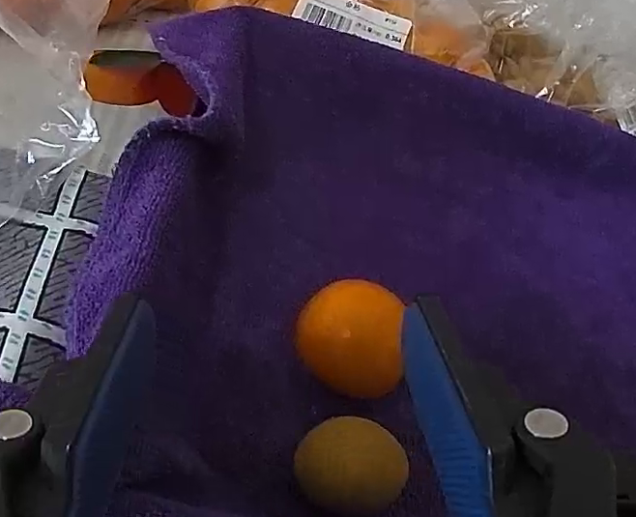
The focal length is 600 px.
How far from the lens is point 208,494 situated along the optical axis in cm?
12.9

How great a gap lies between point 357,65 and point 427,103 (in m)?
0.04

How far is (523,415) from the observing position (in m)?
0.09

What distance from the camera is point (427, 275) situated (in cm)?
21.3

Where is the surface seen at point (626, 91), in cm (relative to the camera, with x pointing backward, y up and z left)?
(-29.7, 8.8, -17.9)

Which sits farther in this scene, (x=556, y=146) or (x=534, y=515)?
(x=556, y=146)

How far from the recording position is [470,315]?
0.21 m

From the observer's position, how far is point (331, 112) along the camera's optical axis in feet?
0.79

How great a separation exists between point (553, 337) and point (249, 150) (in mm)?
135

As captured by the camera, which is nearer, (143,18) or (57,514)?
(57,514)

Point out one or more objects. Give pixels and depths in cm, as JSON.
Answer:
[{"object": "purple towel", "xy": [481, 184], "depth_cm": 25.9}, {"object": "small orange", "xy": [351, 338], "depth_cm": 15.6}, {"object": "greenish-yellow fruit", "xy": [351, 464], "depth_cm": 13.7}]

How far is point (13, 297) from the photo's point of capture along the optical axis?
15.5 cm

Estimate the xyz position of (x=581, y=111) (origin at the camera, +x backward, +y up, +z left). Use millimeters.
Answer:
(-289, 73, -142)

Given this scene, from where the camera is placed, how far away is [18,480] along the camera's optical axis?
0.230 ft

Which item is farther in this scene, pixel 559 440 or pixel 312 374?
pixel 312 374

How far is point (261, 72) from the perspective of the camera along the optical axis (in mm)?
229

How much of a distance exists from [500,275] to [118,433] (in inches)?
6.73

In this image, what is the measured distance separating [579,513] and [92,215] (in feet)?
0.53
